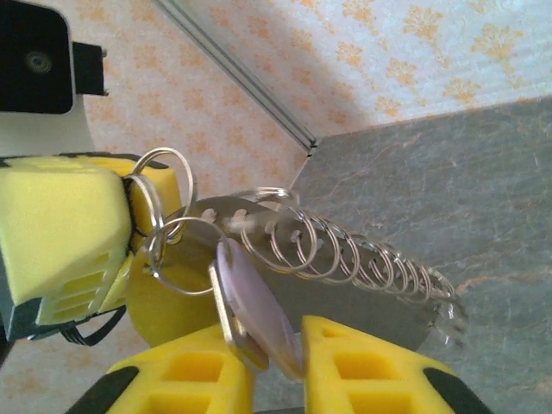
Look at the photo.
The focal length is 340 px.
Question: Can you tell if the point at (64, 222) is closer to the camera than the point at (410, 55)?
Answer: Yes

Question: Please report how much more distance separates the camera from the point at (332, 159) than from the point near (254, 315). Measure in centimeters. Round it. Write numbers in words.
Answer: Sixty-six centimetres

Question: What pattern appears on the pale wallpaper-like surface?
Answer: It bears a repeating floral pattern in an orange-yellow tone.

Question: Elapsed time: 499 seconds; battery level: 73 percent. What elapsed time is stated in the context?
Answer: 499 seconds

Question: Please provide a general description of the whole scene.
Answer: Two yellow gripper fingers hold a small, flat, pale purple item attached to a metal ring. Behind it, a row of metal rings hangs along a greyish rack, with a yellow and black object to the left. The background consists of pale surfaces with a floral pattern and a grey, stone-like surface.

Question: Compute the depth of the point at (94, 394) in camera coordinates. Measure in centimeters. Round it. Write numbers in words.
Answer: Six centimetres

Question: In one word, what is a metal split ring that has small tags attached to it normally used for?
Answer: Holding

